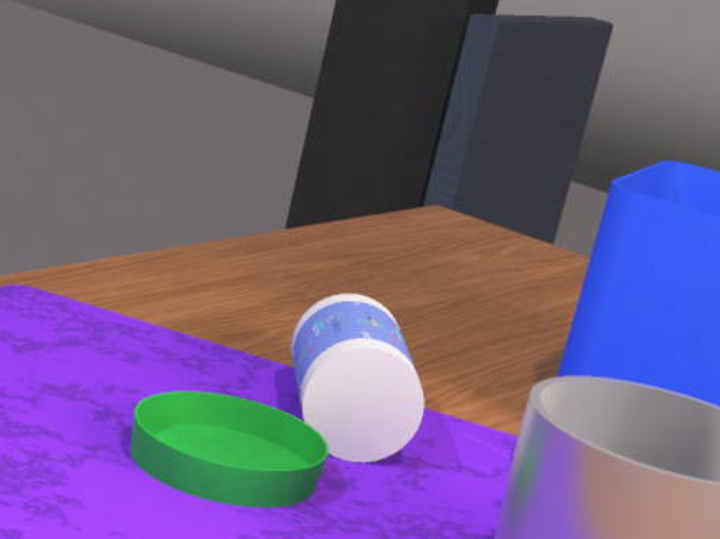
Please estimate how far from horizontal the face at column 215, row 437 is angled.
0°
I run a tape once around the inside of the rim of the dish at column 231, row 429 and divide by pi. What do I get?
0.090 m
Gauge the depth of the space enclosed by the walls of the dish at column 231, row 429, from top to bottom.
0.016 m
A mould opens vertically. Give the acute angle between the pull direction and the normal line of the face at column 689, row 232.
90°
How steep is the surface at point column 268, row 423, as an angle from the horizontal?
85°
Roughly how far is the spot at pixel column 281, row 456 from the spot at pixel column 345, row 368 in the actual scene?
0.053 m
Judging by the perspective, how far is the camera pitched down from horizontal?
14°
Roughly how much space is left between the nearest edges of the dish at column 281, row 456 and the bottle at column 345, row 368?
0.005 m
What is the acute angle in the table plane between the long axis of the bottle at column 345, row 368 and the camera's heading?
9°
